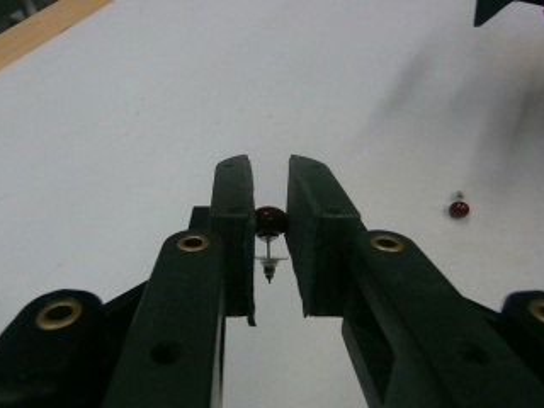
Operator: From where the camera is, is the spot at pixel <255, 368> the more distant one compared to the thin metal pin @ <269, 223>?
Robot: Yes.
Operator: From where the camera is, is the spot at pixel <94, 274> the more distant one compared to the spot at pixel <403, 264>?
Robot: Yes.
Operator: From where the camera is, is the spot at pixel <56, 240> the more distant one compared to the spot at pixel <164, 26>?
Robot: No.
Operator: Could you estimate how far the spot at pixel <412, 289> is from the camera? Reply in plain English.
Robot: The spot at pixel <412, 289> has a depth from the camera of 6.6 centimeters.
